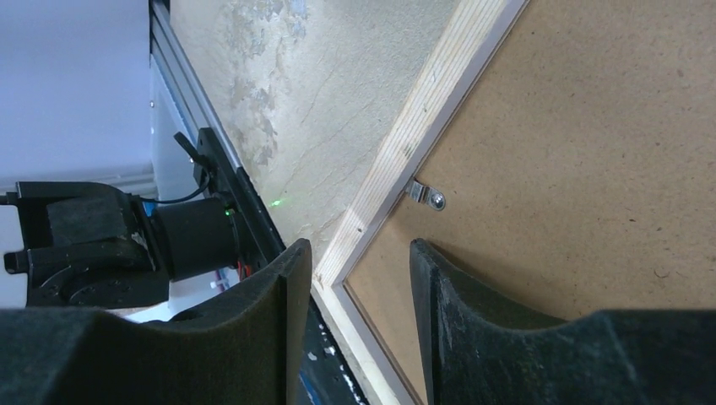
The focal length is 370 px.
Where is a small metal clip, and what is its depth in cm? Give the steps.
Position in the image: (426, 196)
Opposite edges: (407, 187), (445, 204)
Size in pixels = √((445 − 407)² + (204 − 187)²) = 42 px
Real size ≈ 1.7 cm
Distance from the camera = focal length × real size ÷ size in pixels = 370 × 1.7 ÷ 42 = 15.0 cm
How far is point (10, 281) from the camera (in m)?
0.204
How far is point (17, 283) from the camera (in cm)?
20.5
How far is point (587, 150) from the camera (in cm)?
9.8
